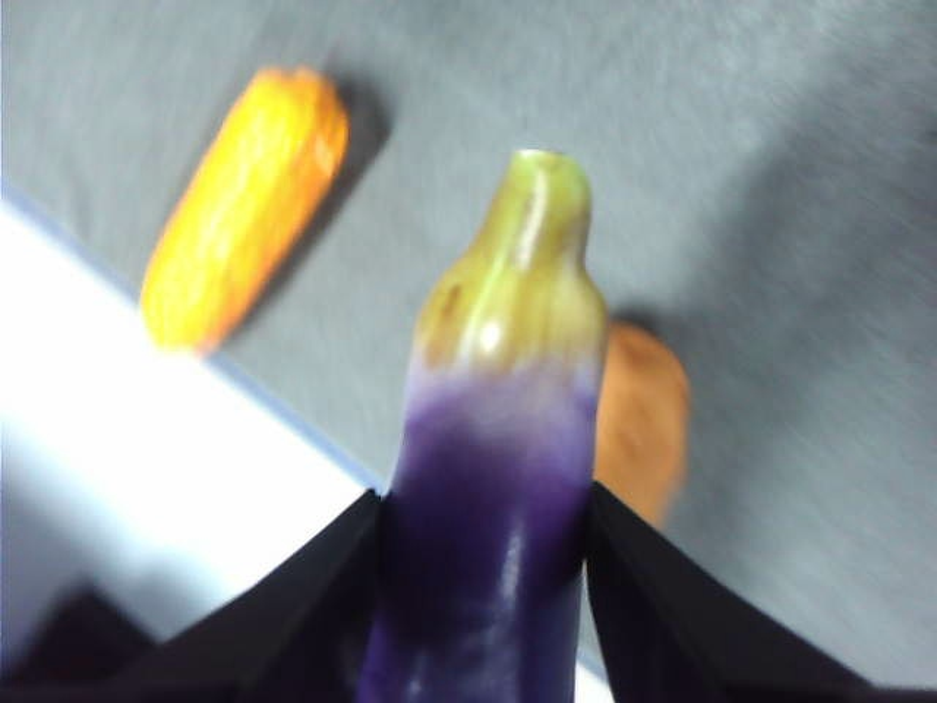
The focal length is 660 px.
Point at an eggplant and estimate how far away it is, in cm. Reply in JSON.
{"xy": [483, 520], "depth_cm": 9.8}
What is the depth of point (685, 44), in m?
0.26
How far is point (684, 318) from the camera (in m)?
0.27
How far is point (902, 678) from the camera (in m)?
0.27
